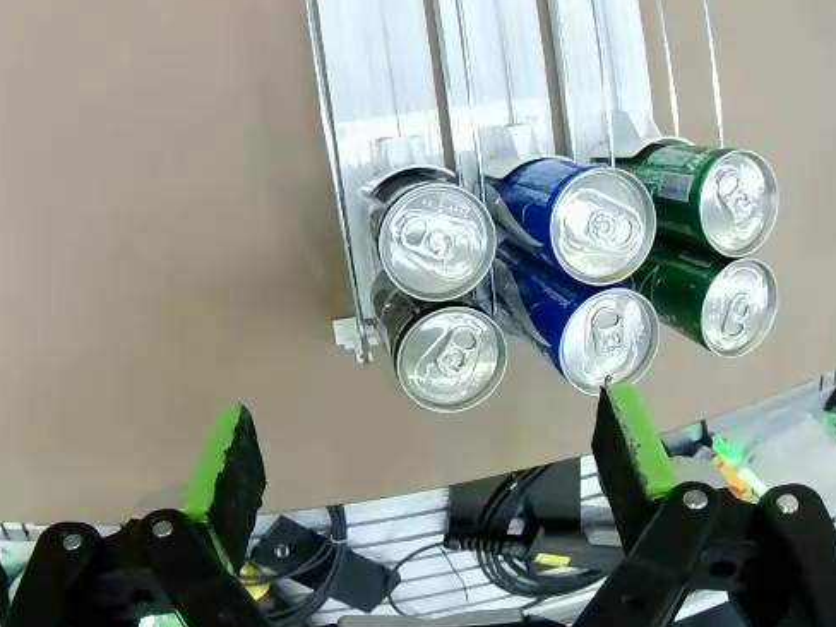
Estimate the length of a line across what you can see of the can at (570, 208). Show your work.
True size ≈ 4.6 cm
Endpoints: (557, 268), (580, 164)
Size in the image = √((580 − 557)² + (268 − 164)²) = 107 px
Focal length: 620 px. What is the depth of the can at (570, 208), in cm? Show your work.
Distance = focal length × true size / size in the image = 620 × 4.6 / 107 = 26.7 cm
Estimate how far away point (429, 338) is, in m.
0.276
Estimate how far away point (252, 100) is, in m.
0.370
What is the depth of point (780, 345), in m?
0.445
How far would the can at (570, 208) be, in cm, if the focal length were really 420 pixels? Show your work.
Distance = focal length × true size / size in the image = 420 × 4.6 / 107 = 18.1 cm
